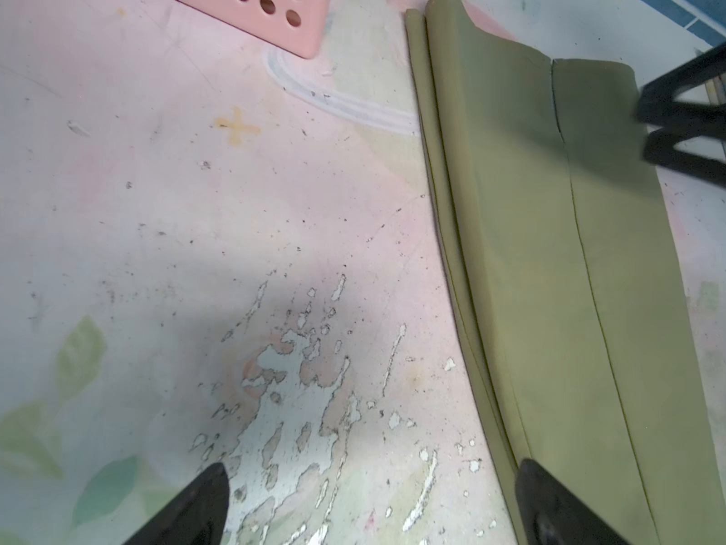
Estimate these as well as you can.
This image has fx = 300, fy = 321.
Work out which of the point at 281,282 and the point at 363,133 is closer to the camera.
The point at 281,282.
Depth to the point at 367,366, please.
6.7 inches.
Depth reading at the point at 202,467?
5.3 inches.
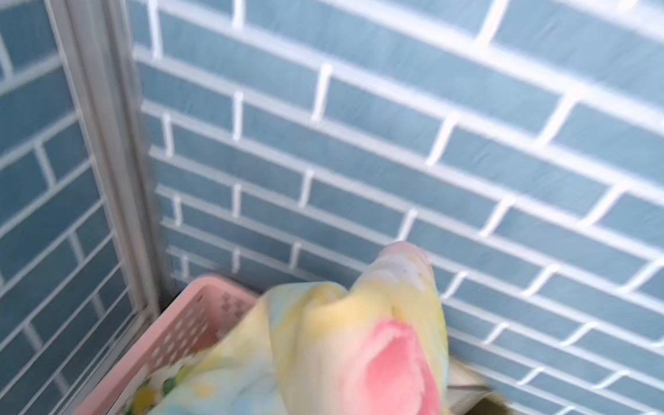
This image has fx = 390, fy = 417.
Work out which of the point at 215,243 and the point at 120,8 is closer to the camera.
The point at 120,8.
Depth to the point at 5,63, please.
11.4 inches.
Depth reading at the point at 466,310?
13.8 inches.
